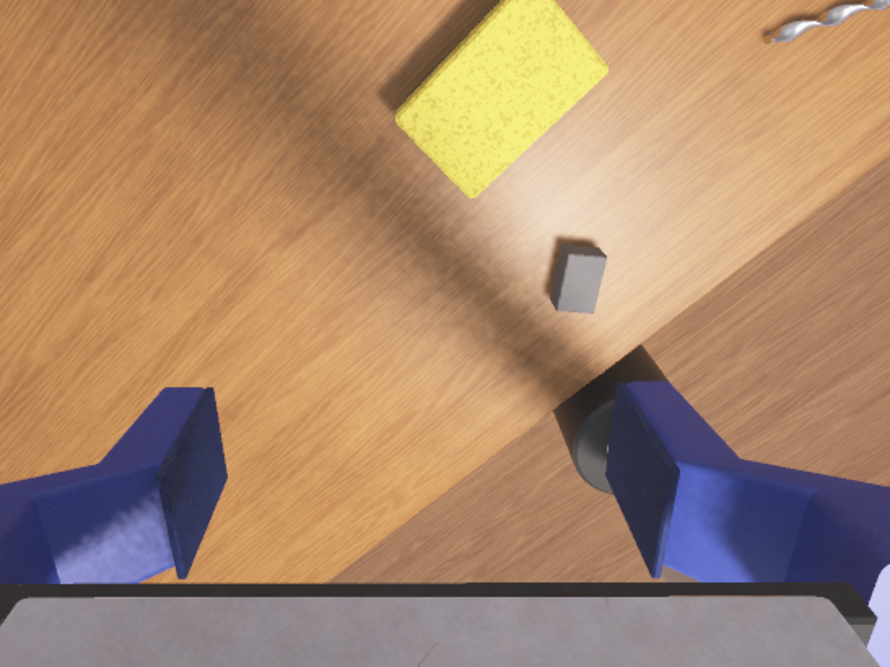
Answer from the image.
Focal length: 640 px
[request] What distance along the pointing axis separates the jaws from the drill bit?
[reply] 28.4 centimeters
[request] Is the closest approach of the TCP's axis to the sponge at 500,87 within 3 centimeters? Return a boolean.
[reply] false
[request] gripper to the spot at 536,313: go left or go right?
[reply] right
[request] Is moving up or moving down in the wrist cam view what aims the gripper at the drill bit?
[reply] up
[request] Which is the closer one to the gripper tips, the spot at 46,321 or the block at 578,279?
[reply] the block at 578,279
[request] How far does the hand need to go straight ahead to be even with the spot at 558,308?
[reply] 27.5 centimeters
